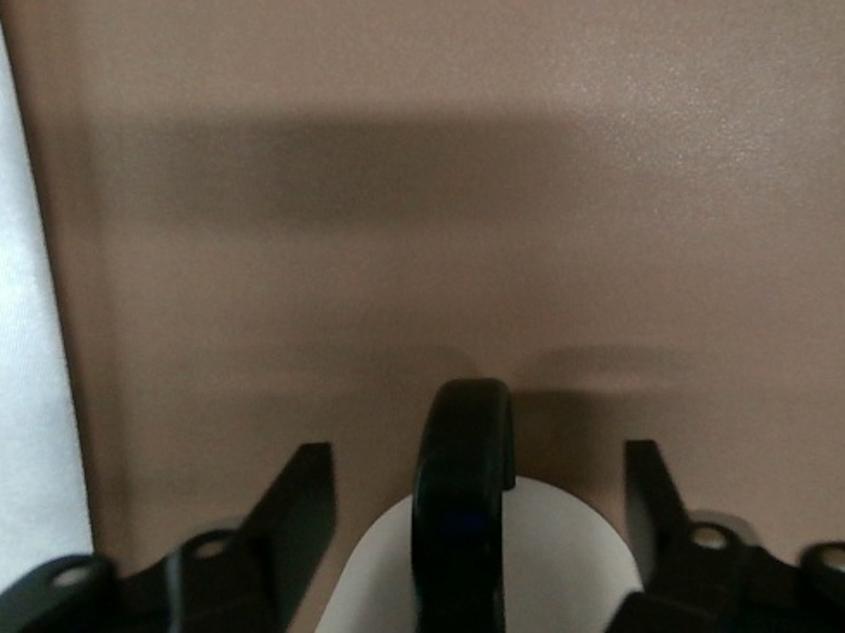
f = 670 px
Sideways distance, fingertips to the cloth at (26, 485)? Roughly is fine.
13 cm left.
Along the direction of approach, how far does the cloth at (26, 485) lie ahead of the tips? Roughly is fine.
2 cm.
